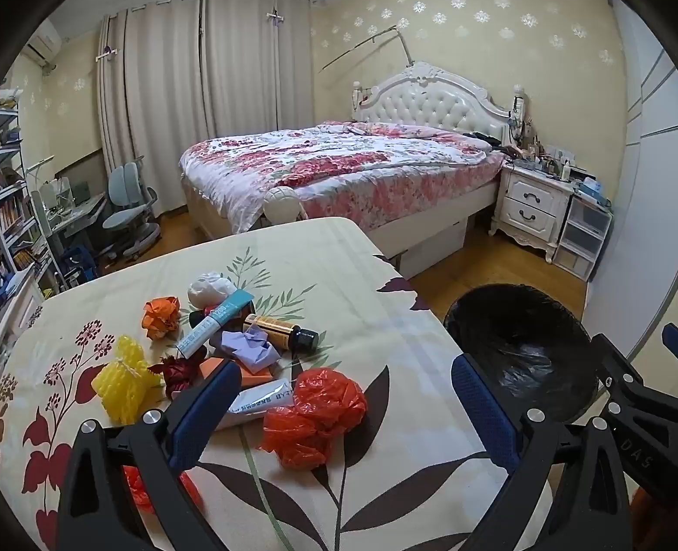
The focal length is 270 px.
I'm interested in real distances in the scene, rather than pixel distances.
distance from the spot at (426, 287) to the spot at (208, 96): 275 centimetres
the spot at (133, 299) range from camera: 30 centimetres
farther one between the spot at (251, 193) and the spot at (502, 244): the spot at (502, 244)
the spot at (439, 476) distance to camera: 13 centimetres
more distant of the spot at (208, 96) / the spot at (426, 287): the spot at (208, 96)
